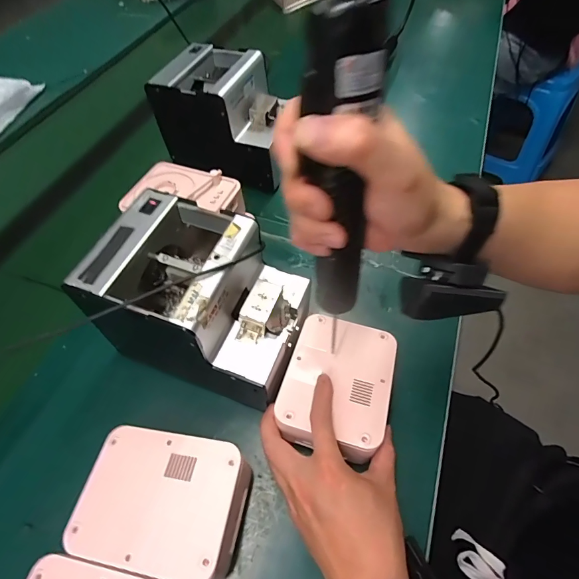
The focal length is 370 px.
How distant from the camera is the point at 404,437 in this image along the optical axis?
0.371 metres

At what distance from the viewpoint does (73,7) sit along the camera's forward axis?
1019 millimetres

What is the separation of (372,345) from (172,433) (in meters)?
0.208

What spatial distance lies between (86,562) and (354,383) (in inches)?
9.98

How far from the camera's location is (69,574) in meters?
0.275

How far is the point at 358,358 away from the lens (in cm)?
37.0

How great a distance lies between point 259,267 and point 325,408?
0.516ft

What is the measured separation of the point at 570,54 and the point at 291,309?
148.3cm

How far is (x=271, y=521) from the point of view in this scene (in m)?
0.336

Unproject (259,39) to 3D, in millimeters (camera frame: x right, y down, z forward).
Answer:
(-94, -799, 1187)

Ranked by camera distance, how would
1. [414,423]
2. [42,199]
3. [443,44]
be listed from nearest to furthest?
[414,423], [42,199], [443,44]

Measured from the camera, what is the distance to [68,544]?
0.286 meters

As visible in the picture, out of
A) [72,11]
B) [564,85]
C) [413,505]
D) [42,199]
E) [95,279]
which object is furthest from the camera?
[564,85]

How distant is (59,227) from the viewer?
58.7 cm

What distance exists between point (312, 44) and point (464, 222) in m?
0.852

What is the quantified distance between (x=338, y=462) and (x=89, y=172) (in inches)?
22.76

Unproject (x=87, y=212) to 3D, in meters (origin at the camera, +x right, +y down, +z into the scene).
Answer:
(-0.331, -0.127, 0.610)

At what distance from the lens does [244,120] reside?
20.96 inches

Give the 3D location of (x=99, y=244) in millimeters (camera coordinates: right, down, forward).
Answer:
(-167, -40, 328)

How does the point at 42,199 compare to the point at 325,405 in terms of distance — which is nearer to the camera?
the point at 325,405

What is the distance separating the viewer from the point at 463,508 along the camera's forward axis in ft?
1.370

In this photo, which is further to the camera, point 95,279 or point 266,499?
point 266,499

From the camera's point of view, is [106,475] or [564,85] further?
[564,85]
